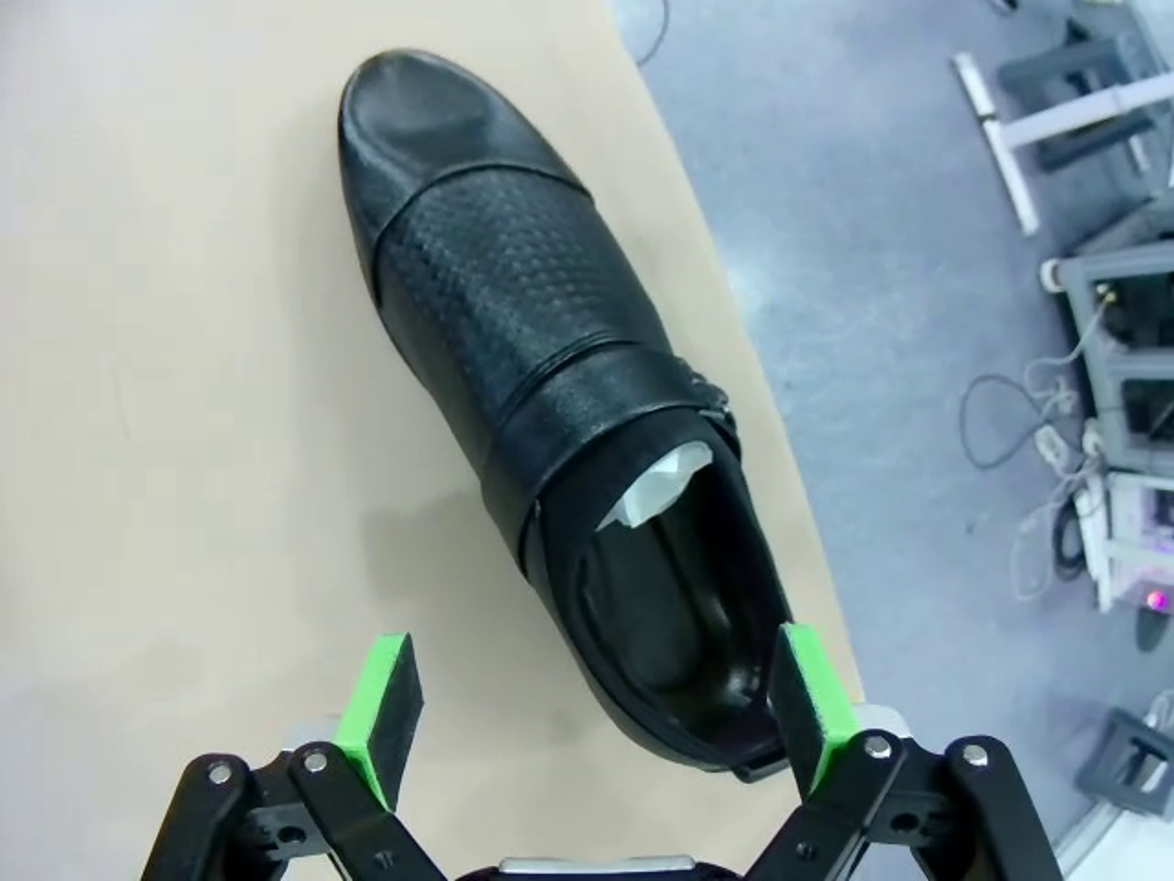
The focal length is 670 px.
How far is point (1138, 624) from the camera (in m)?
1.816
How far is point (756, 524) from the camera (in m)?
0.194
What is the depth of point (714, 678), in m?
0.235
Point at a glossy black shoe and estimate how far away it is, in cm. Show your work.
Pixel: (510, 301)
Edges: (475, 469), (675, 357)
Size in the image = √((675 − 475)² + (469 − 357)²) = 229 px
Physical size ≈ 6.5 cm
Depth = focal length × physical size / size in the image = 670 × 6.5 / 229 = 19.0 cm
